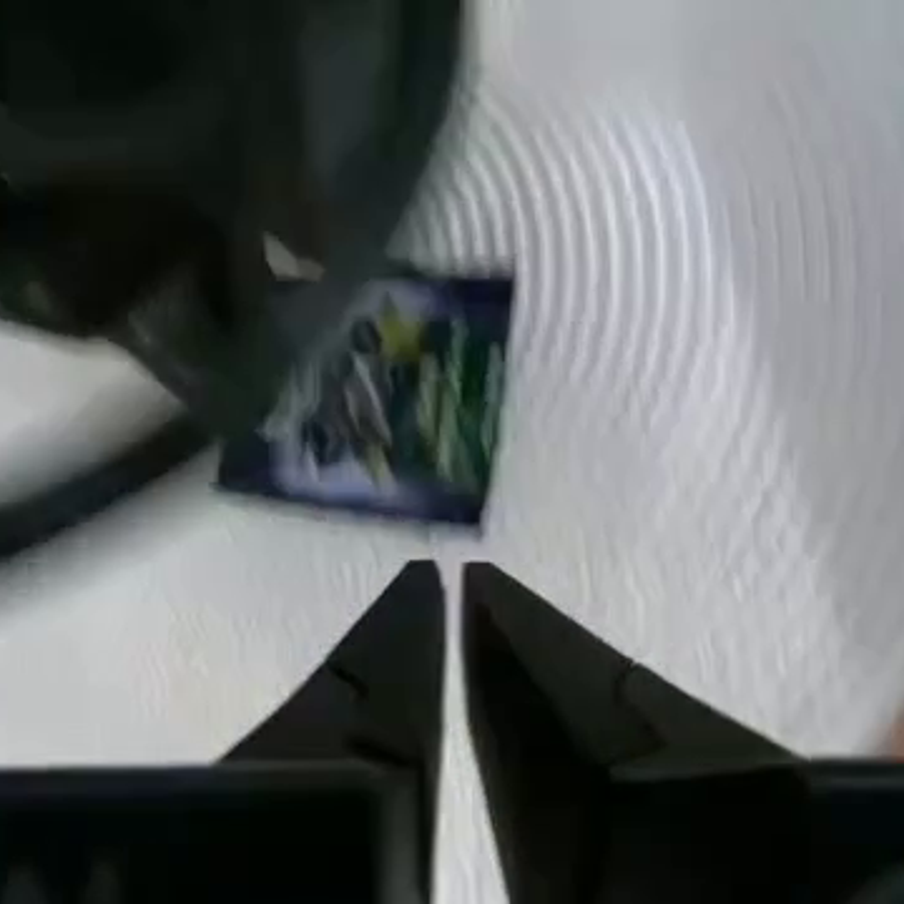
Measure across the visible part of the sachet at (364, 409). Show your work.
Actual span ≈ 6.2 cm
Edge pixels: (354, 510), (377, 283)
Apparent span = √((377 − 354)² + (510 − 283)²) = 228 px
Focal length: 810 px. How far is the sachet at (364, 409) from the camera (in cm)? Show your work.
Depth = focal length × actual span ÷ apparent span = 810 × 6.2 ÷ 228 = 22.0 cm
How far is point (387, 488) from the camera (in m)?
0.21
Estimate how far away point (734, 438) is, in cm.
18.5
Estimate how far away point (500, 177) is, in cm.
21.5
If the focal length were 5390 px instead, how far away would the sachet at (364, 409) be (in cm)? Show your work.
Depth = focal length × actual span ÷ apparent span = 5390 × 6.2 ÷ 228 = 146.6 cm
